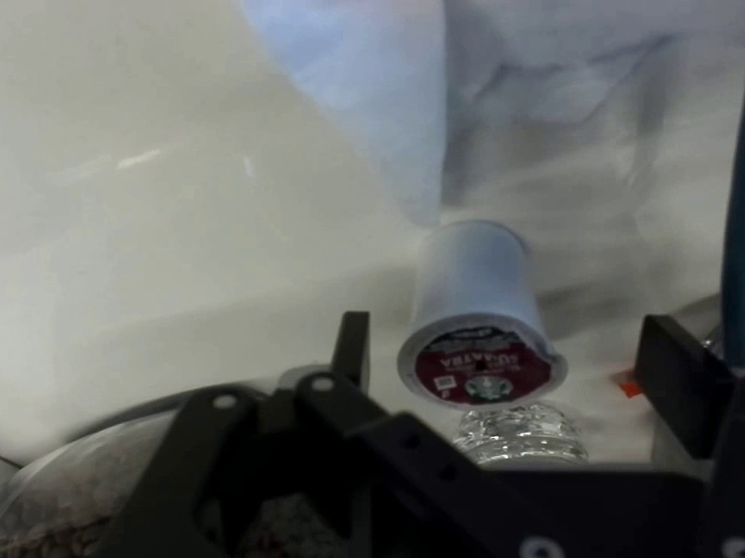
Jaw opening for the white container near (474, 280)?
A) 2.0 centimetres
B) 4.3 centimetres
B
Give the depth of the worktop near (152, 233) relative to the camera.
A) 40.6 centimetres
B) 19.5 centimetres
B
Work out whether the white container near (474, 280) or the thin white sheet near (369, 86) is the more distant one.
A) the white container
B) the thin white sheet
A
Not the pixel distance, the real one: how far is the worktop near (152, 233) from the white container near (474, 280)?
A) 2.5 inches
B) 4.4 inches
B
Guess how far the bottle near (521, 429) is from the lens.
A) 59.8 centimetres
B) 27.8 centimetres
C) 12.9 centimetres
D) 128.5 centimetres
B
